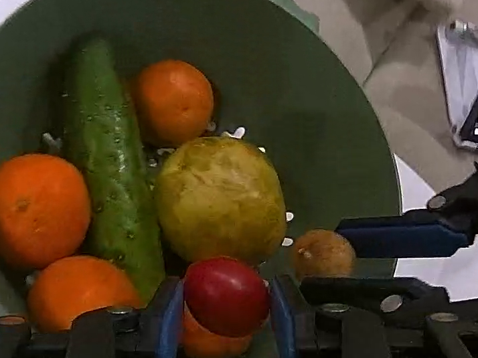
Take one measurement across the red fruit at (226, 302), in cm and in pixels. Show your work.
Actual size ~ 2.4 cm
Opposite edges: (221, 257), (231, 337)
Size in pixels = sqrt((231 - 221)**2 + (337 - 257)**2) = 81 px
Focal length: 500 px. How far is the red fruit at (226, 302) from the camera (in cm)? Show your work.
Depth = focal length * actual size / size in pixels = 500 * 2.4 / 81 = 14.8 cm
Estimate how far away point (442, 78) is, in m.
0.417
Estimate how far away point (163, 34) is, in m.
0.251
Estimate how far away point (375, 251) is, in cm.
19.2
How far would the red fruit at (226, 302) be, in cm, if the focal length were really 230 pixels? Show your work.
Depth = focal length * actual size / size in pixels = 230 * 2.4 / 81 = 6.8 cm
